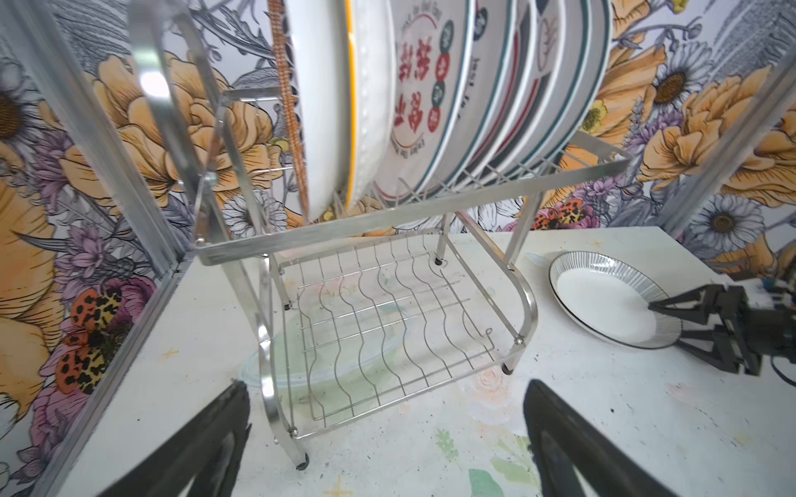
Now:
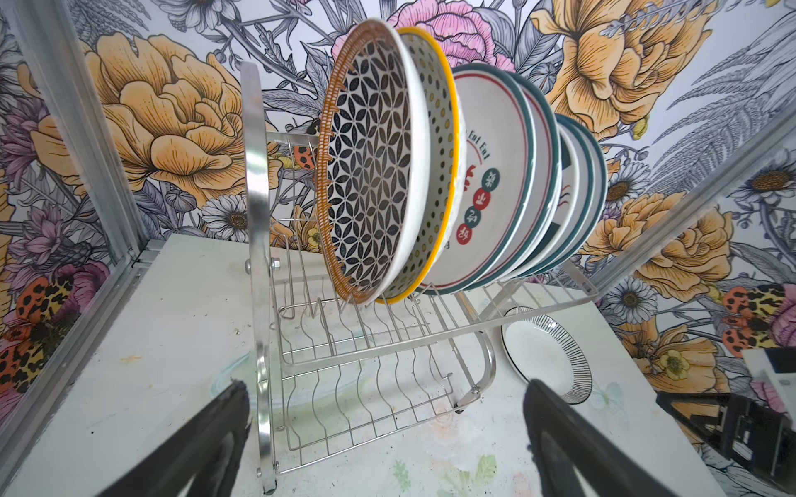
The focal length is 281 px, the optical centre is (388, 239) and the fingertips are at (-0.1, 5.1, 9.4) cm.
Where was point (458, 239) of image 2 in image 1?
[429, 127]
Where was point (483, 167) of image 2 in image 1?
[438, 30]
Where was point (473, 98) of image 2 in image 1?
out of view
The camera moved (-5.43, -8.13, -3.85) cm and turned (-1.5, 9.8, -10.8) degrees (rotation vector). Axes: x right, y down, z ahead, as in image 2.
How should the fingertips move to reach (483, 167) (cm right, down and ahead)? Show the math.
Same point in image 1: (438, 30)
Lens distortion: small
Without the rotation = (438, 30) rotated by (1.5, -9.8, 10.8) degrees = (429, 33)
Parallax in y = 33 - 167 = -134 px
Pixels from centre = 33 - 239 = -206 px
Depth = (focal length × move down - pixels from centre × move ahead) / parallax = (281 × (-8.13) - (-206) × (-3.85)) / (-134) = (-2284.53 - 793.1) / (-134) = -3077.63 / (-134) = 23.0 cm
Right of the camera ≈ 7.8 cm
Down from the camera ≈ -5.5 cm
Offset = (right, down, depth) - fingertips = (7.8, -5.5, 23.0) - (-0.1, 5.1, 9.4) = (7.9, -10.6, 13.6) cm
Between the fingers? no
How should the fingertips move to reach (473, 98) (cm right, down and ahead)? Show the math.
Same point in image 1: out of view, so can't triangulate
Estimated depth ≈ 23.8 cm
Right of the camera ≈ 7.2 cm
Down from the camera ≈ -11.2 cm
Offset = (right, down, depth) - fingertips = (7.2, -11.2, 23.8) - (-0.1, 5.1, 9.4) = (7.3, -16.3, 14.4) cm
Between the fingers? no
